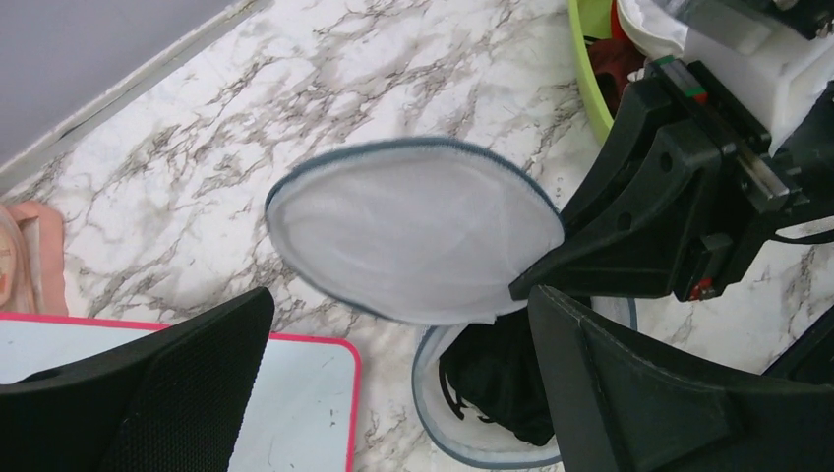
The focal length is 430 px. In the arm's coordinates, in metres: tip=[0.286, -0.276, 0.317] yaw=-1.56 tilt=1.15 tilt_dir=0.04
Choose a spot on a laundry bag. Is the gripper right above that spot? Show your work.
Laundry bag: pixel (412, 221)
Going straight down, the gripper lands at: (418, 320)
Error right in the image ≈ 0.001 m
Error up in the image ≈ 0.038 m
Image right, in the arm's axes = (cos(yaw), sin(yaw)) = (cos(-1.56), sin(-1.56)) = (0.011, -1.000)
Image up, in the arm's axes = (-sin(yaw), cos(yaw)) = (1.000, 0.011)
Move = error right × image right + error up × image up = 0.001 × (0.011, -1.000) + 0.038 × (1.000, 0.011) = (0.038, -0.001) m
Target = tip + move = (0.286, -0.276) + (0.038, -0.001) = (0.324, -0.277) m
Distance to move = √(0.038² + (-0.001)²) = 0.038 m
Lined up (within 0.02 m)? 0.038 ≥ 0.02, so no
